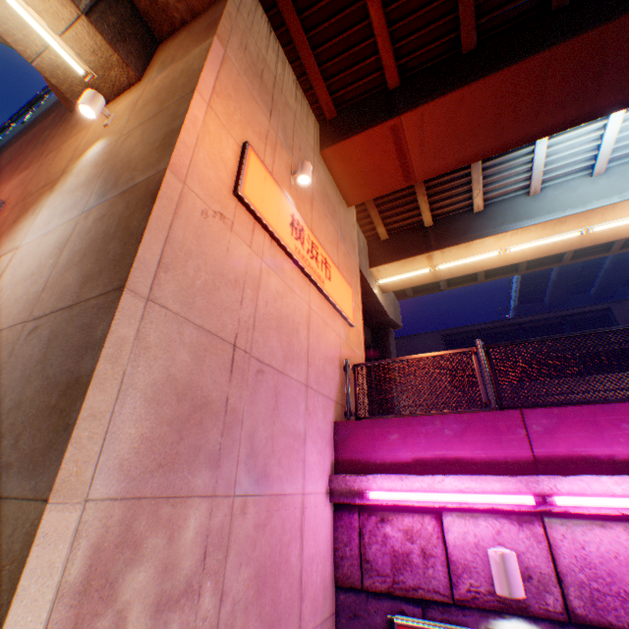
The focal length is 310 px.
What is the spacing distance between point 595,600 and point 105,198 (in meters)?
7.22

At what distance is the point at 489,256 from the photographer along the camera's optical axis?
463 inches

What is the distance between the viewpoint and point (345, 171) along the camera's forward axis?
8836 mm

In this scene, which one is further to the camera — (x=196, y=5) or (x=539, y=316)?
(x=539, y=316)

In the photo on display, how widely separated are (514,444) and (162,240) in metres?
5.17

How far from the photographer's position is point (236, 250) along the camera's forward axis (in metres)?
4.09

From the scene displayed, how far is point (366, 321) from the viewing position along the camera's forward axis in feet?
49.5

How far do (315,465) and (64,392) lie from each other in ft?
11.8

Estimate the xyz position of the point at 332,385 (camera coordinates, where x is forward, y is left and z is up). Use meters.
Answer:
(6.05, -0.35, -1.37)

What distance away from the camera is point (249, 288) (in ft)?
13.7

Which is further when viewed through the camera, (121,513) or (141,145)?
(141,145)

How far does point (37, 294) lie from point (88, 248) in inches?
30.7

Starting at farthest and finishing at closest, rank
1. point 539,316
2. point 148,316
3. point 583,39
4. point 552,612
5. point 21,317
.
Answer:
point 539,316 → point 583,39 → point 552,612 → point 21,317 → point 148,316

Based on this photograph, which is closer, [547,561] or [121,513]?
[121,513]

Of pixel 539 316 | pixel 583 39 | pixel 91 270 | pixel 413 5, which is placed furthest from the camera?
pixel 539 316

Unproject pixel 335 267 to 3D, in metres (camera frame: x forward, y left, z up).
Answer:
(7.37, -0.49, 1.09)

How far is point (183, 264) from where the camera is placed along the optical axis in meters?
3.21

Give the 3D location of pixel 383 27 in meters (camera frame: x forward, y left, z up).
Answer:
(7.09, -1.56, 6.48)

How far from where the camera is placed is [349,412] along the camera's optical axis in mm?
6098

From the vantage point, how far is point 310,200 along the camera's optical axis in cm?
698

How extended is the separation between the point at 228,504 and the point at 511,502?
138 inches

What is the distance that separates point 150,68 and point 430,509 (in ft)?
28.7

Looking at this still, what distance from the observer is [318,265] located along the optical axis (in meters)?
6.41
